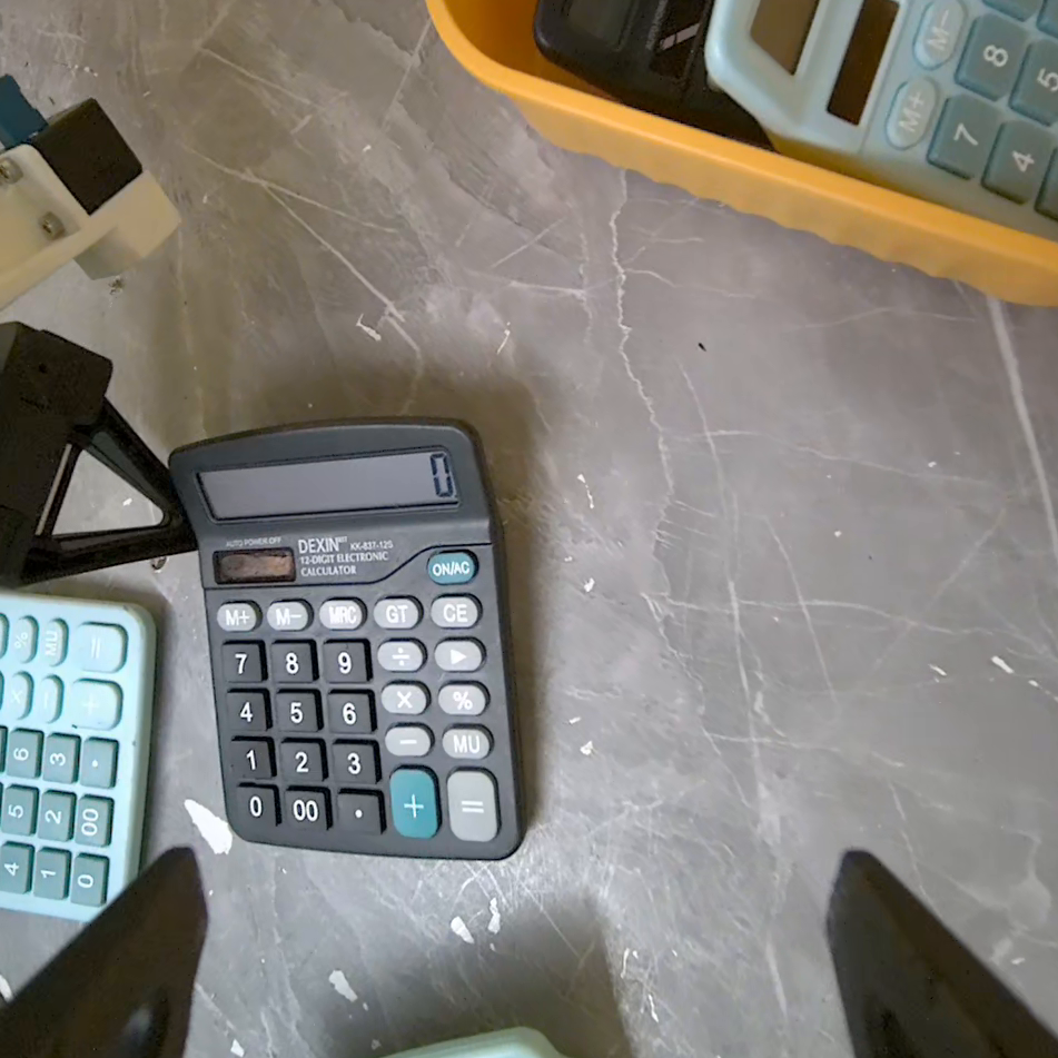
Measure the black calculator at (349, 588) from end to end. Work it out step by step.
Real span ≈ 14.6 cm
Opposite edges: (323, 425), (393, 854)
Span in the image = √((393 - 323)² + (854 - 425)²) = 435 px
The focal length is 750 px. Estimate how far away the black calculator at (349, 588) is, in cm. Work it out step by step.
Distance from the camera = focal length · real span / span in the image = 750 · 14.6 / 435 = 25.2 cm
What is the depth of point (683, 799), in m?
0.253
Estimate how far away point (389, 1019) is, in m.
0.278
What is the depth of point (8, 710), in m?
0.313
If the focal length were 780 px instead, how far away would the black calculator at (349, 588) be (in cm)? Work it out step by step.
Distance from the camera = focal length · real span / span in the image = 780 · 14.6 / 435 = 26.2 cm
